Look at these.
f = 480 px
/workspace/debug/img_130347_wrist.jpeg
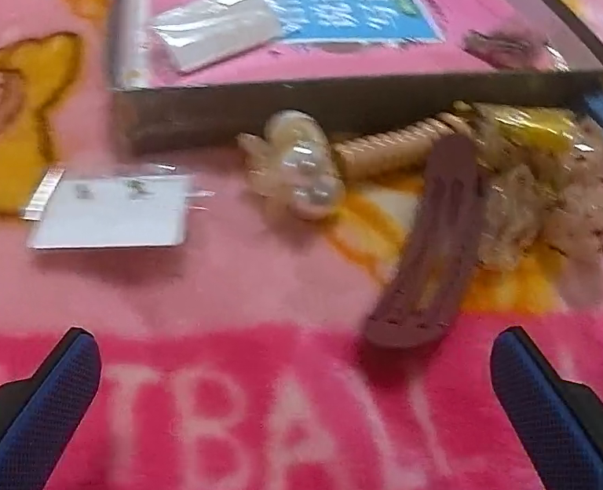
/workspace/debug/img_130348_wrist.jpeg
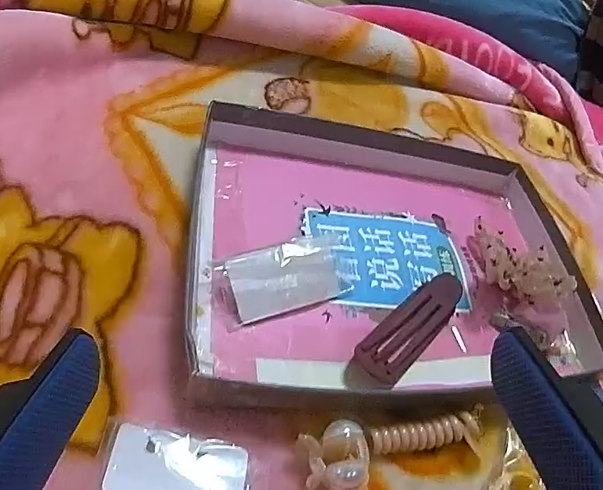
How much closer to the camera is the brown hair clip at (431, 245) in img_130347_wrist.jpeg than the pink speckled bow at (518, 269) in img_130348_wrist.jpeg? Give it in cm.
14.4 cm

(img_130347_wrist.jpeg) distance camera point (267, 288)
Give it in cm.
18.9 cm

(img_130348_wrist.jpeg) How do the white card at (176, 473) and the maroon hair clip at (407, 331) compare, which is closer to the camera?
the white card

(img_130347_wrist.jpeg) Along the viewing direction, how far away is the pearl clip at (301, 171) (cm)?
18.4 cm

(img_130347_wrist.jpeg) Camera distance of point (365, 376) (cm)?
17.2 cm

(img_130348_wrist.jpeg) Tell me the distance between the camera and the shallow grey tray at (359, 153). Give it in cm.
41.0 cm

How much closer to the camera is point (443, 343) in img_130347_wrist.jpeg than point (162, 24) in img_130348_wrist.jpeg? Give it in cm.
24.8 cm

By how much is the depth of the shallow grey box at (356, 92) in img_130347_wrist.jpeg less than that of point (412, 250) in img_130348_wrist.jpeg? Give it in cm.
14.9 cm

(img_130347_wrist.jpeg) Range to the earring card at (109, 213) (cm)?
18.5 cm

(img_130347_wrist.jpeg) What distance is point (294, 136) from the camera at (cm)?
18.9 cm

